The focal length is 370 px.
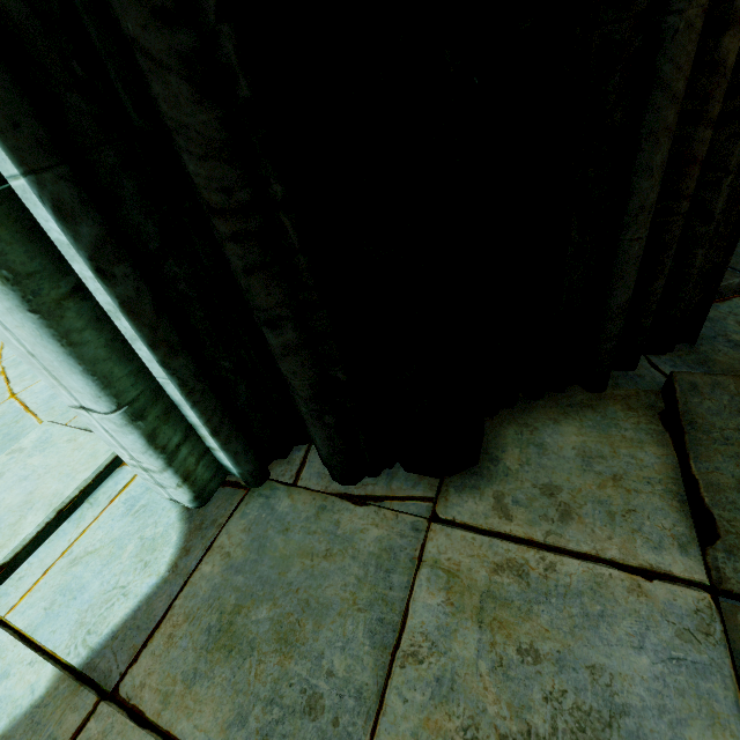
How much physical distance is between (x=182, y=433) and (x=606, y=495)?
1575mm

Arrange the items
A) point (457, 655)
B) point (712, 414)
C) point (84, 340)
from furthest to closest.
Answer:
point (712, 414), point (84, 340), point (457, 655)

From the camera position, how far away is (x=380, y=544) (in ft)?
4.31

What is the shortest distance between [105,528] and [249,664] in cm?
96

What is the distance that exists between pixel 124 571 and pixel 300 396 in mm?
1034

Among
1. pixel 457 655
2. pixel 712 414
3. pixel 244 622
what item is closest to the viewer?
pixel 457 655

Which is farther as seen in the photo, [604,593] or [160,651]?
[160,651]

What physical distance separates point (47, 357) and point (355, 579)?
1179mm

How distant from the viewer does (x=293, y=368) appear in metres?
1.15

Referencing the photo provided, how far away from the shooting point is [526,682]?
0.94 meters

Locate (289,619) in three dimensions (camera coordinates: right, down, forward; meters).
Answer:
(-0.26, 0.80, 1.19)

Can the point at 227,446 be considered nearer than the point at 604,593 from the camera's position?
No

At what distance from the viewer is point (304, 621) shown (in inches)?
46.2

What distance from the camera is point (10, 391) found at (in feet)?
9.18

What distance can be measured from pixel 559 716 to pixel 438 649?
30cm

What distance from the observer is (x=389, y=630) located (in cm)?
111

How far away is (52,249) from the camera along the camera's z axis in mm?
1032

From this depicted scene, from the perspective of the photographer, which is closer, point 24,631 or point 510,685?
point 510,685

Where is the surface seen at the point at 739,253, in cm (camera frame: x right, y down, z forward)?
(222, -70, 222)

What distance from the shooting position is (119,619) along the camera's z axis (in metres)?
1.31

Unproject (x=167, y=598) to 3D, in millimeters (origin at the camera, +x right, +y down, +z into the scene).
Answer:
(-730, 822, 1331)

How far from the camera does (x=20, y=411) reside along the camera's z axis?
2.55 metres

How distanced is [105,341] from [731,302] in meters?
2.82
